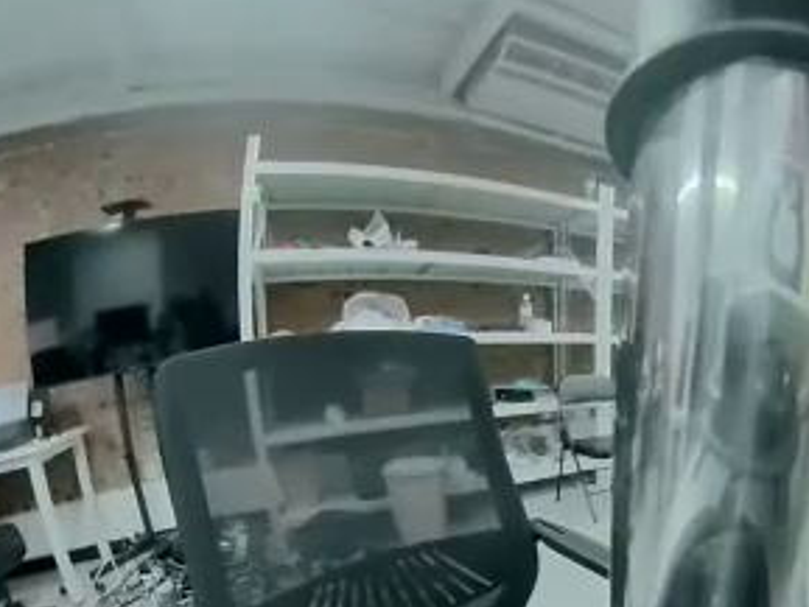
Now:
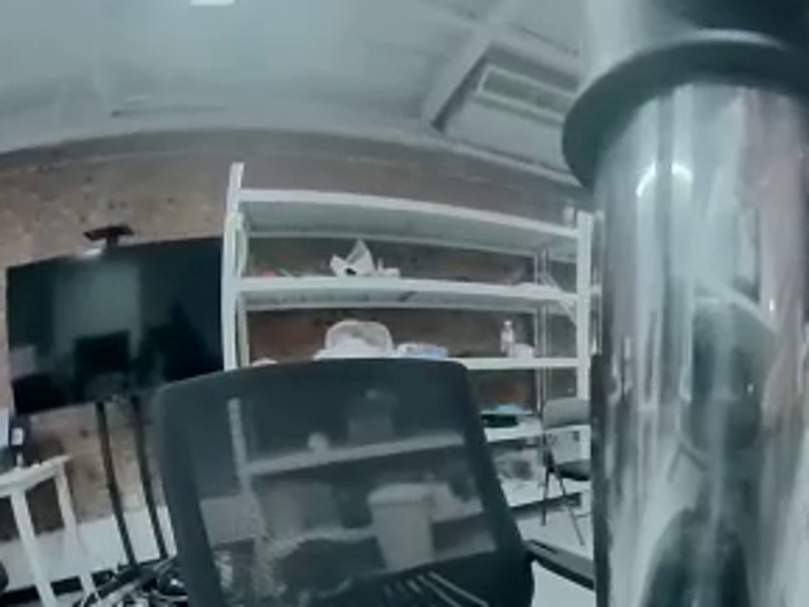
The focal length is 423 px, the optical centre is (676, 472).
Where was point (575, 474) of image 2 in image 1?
[590, 451]
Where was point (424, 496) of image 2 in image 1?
[438, 469]
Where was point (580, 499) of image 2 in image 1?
[596, 476]
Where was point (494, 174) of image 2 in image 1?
[515, 147]
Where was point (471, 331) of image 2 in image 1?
[489, 305]
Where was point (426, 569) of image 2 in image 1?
[431, 546]
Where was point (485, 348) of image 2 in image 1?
[503, 322]
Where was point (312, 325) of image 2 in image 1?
[329, 297]
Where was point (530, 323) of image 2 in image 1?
[549, 297]
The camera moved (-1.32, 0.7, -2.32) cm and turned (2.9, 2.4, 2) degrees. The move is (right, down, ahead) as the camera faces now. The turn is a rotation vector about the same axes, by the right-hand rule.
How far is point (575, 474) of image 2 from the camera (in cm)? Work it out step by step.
Same point in image 1: (590, 451)
Lens distortion: small
Corrected for the turn = (590, 451) rotated by (-2.9, -2.4, -2) degrees = (571, 476)
Shift in x = 571 - 575 = -4 px, too small to triangulate
Depth ≈ 241.2 cm
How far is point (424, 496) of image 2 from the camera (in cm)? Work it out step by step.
Same point in image 1: (438, 469)
Lens distortion: too large to triangulate
Depth ≈ 60.9 cm
